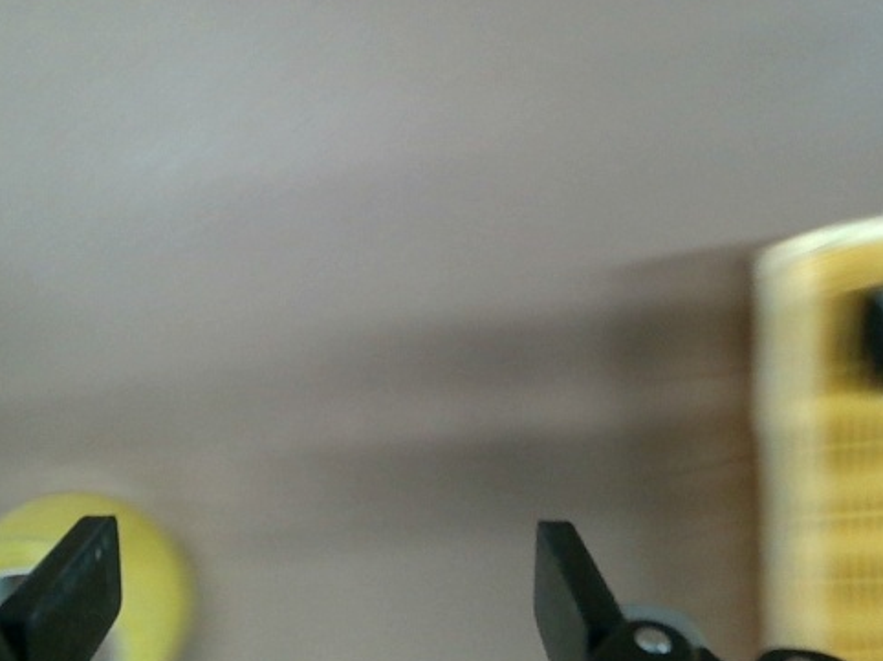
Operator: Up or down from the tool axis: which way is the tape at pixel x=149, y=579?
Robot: down
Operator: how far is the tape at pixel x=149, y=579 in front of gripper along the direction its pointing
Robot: ~162 millimetres
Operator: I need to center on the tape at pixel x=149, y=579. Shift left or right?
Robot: left
